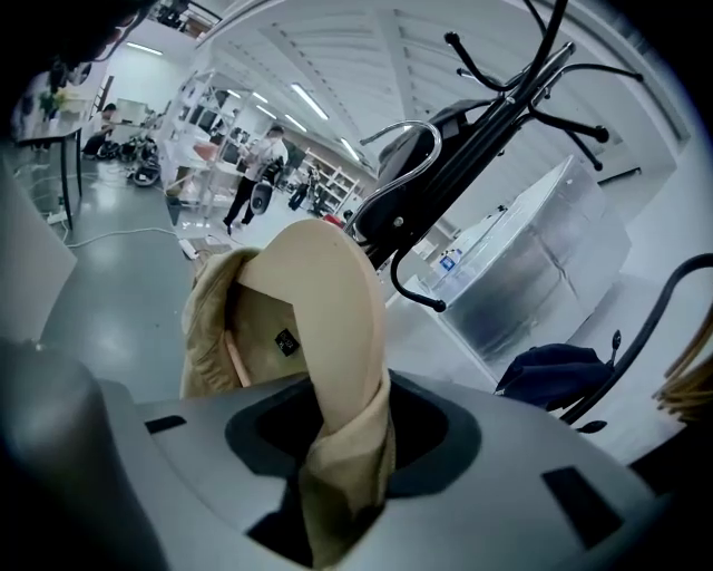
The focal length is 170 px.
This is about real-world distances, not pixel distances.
Question: So how far is pixel 338,386 from pixel 409,348? Answer in a sentence.
Answer: The direct distance between pixel 338,386 and pixel 409,348 works out to 384 millimeters.

Question: depth of pixel 338,386
Answer in a sentence.
Answer: The depth at pixel 338,386 is 79 millimeters.

Question: Is pixel 214,350 nearer the camera than pixel 292,279 is?
Answer: nope

Question: Is pixel 409,348 at less than 200 millimeters from the camera?
Answer: nope

Question: Check which of pixel 218,277 and pixel 263,148 is farther from the camera. Answer in a sentence.
Answer: Seen from the camera, of pixel 218,277 and pixel 263,148 the further one is pixel 263,148.

Question: the depth at pixel 469,299? Answer in a sentence.
Answer: From where the picture was taken, pixel 469,299 is about 393 millimeters away.

